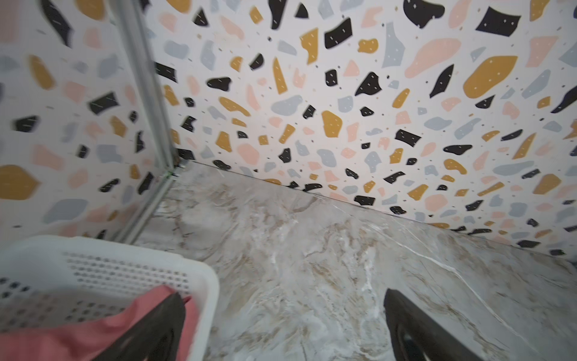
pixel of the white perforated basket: (124,268)
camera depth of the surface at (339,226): 48.5 centimeters
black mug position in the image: not visible
